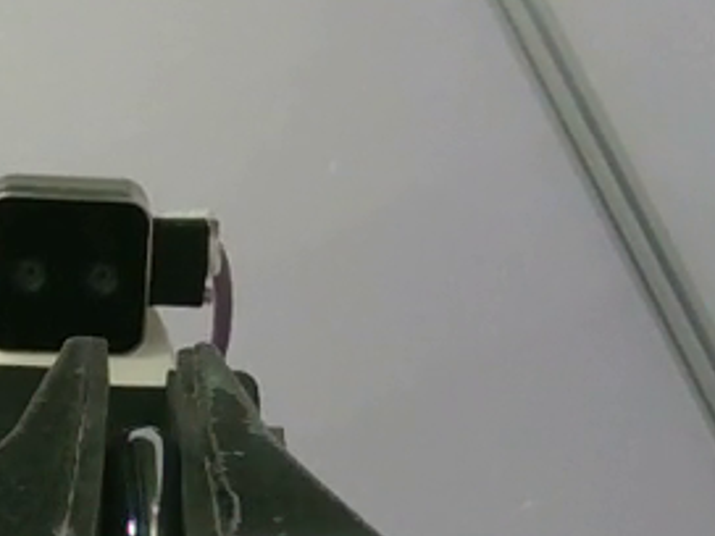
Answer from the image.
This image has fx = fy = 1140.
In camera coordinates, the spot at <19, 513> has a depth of 8.7 cm.
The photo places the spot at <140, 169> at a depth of 87.2 cm.
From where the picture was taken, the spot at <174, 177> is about 88.0 cm away.
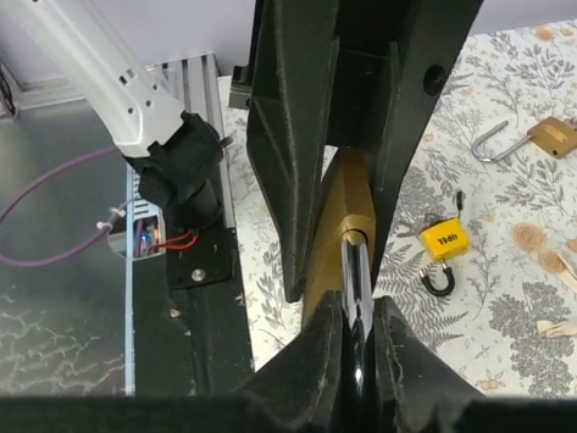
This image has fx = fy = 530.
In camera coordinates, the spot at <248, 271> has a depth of 61.2 cm.
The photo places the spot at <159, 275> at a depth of 62.3 cm.
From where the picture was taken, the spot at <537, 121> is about 68.9 cm away.
